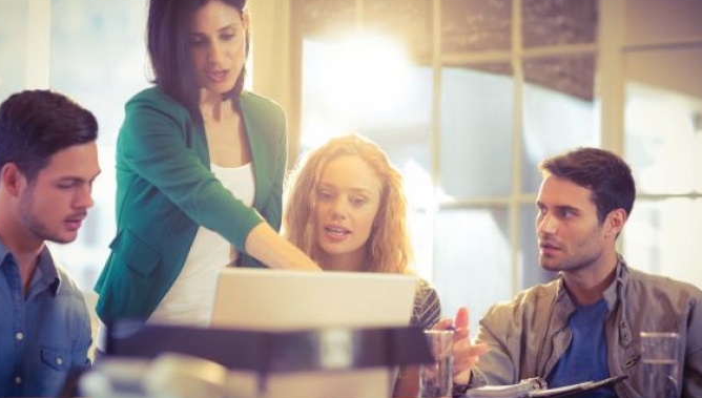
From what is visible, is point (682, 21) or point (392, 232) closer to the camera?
point (392, 232)

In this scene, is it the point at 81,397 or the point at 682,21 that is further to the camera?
the point at 682,21

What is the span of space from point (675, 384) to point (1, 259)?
1.43 m

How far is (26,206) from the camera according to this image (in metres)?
2.61

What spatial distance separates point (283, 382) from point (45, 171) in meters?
0.89

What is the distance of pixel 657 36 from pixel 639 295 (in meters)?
1.36

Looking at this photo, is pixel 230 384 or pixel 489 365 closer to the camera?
pixel 230 384

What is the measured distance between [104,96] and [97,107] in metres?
0.05

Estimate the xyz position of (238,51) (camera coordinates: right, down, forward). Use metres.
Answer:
(-0.34, -0.44, 3.50)

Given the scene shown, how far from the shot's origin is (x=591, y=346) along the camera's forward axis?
3220mm

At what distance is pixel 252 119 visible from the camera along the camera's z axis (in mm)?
3567

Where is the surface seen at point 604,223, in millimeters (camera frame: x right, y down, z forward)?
(763, 73, 3513)

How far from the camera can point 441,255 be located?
4.48 m

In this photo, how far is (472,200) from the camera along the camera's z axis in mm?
4454

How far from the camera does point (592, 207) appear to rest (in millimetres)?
3512

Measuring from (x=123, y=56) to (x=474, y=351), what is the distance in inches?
79.2

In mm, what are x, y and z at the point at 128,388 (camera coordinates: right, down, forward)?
(-241, 205, 1264)

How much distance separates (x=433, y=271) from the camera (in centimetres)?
446

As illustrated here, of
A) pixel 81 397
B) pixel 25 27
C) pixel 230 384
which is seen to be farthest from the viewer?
pixel 25 27

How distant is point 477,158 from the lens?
4.46 meters

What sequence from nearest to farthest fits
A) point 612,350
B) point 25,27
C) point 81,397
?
point 81,397 < point 612,350 < point 25,27

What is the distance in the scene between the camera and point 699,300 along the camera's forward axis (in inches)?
125

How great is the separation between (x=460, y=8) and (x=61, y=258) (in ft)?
5.78
